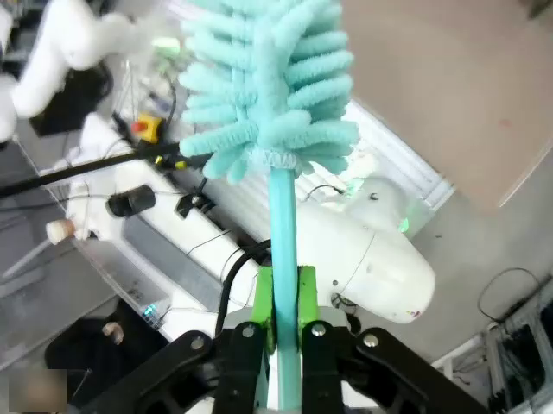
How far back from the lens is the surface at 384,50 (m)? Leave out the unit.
0.524

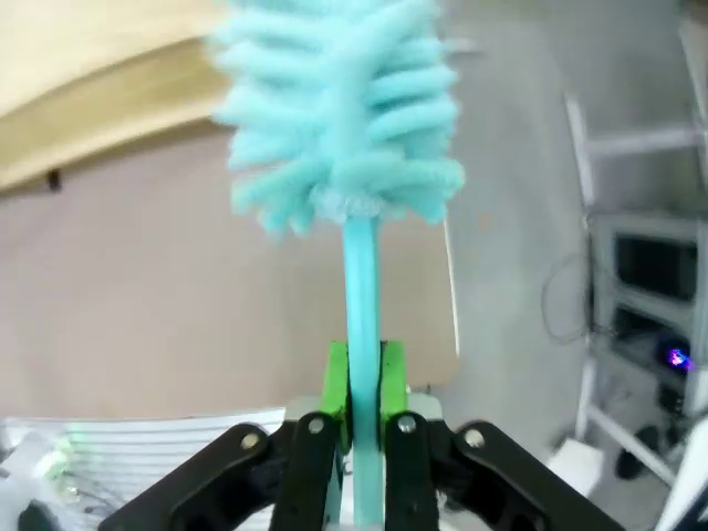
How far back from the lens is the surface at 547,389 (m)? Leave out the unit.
1.614

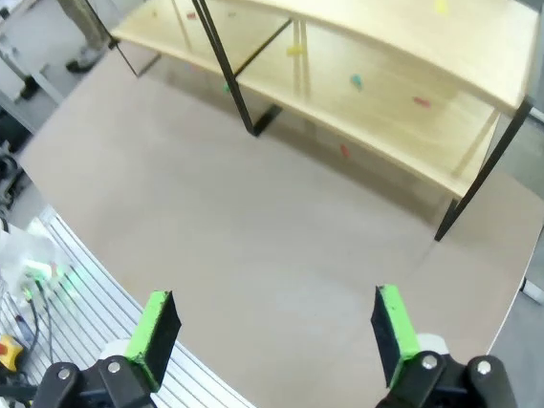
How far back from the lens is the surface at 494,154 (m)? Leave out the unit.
0.300

